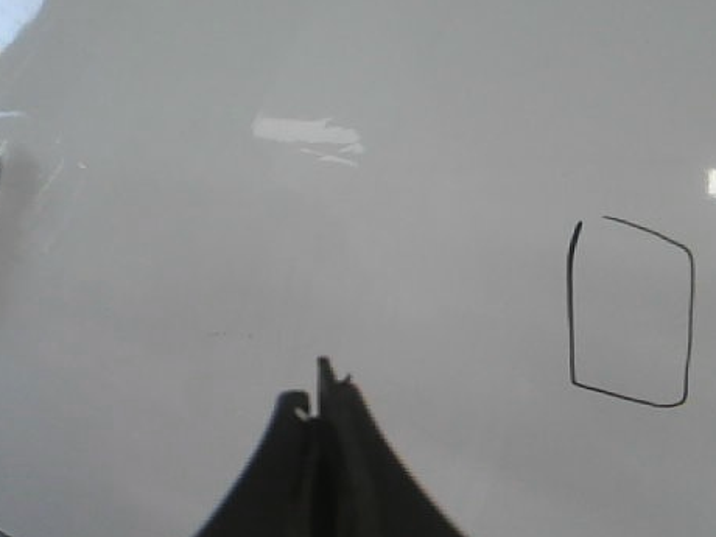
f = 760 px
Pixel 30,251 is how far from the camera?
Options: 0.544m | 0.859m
0.544m

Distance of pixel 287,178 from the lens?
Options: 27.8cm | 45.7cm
45.7cm

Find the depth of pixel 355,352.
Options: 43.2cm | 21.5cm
43.2cm

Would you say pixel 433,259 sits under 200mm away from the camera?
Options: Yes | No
No

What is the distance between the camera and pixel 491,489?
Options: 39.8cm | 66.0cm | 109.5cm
39.8cm

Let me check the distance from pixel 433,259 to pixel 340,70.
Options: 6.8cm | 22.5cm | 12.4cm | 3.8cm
12.4cm

